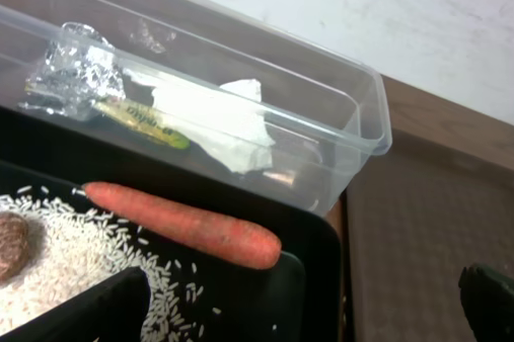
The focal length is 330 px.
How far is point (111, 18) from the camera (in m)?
0.30
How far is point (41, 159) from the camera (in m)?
0.22
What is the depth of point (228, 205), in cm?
22.9
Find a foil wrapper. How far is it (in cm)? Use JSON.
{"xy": [75, 79], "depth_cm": 20.7}
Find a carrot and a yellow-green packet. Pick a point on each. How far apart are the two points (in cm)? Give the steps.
Carrot: pixel (230, 238), depth ≈ 21.2 cm
Yellow-green packet: pixel (136, 115), depth ≈ 23.0 cm
Offset in the image plane ≈ 10.8 cm
Depth offset = 23.0 - 21.2 = 1.8 cm
Straight-line distance = √(offset in the image plane² + depth offset²) = √(10.8² + 1.8²) = 10.9 cm
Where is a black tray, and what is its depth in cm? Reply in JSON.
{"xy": [285, 296], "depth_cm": 22.1}
